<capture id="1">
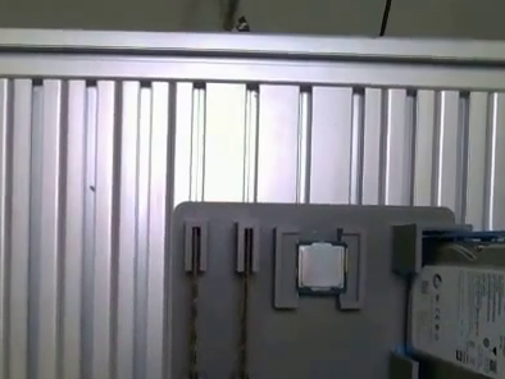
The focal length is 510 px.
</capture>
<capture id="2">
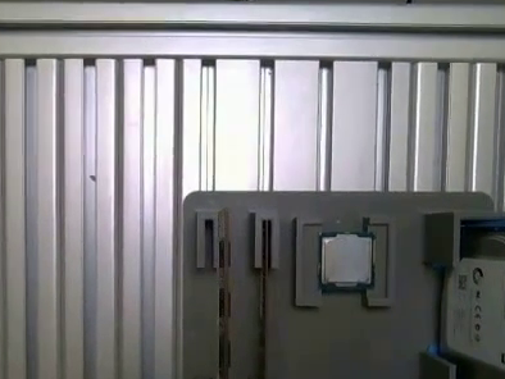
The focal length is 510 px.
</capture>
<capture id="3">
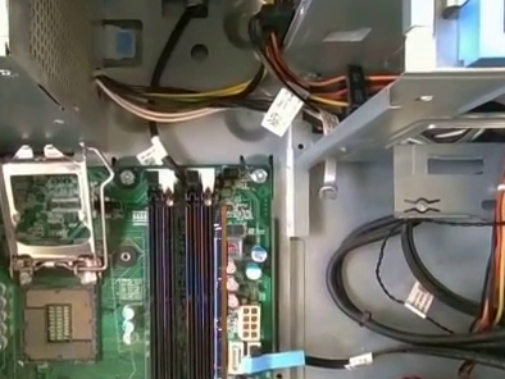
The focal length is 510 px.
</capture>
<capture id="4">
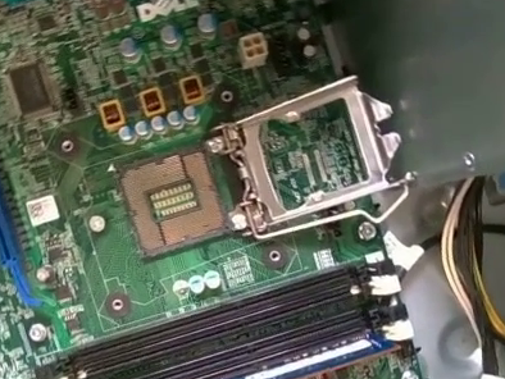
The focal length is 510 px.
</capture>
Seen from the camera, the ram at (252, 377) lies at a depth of 21.2 cm.
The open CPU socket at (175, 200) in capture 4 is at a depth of 22.9 cm.
